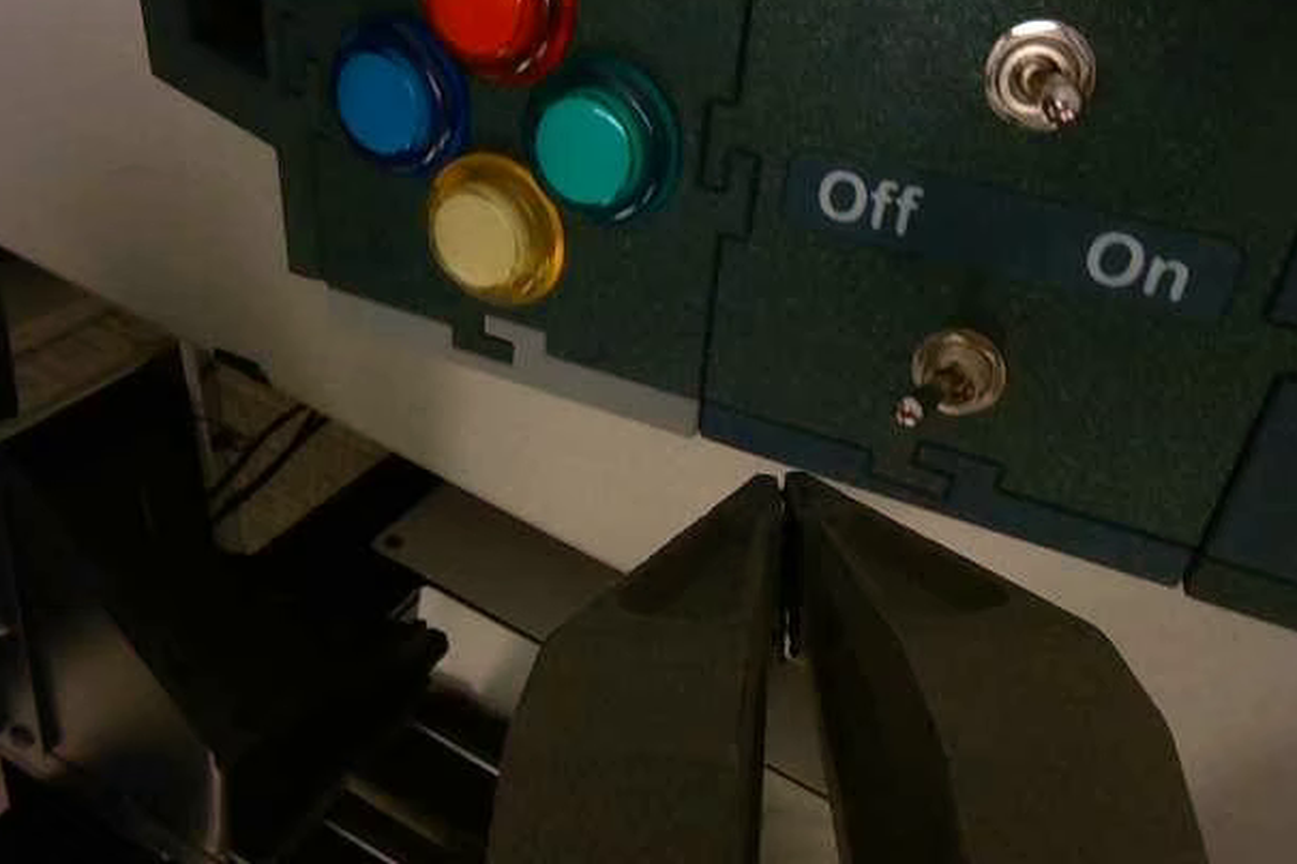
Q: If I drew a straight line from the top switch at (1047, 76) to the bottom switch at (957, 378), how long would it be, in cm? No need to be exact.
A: about 5 centimeters
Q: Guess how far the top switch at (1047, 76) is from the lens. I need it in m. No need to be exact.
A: about 0.14 meters
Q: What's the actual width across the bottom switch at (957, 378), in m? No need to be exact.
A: about 0.02 meters
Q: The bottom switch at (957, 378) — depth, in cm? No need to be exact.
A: about 17 centimeters
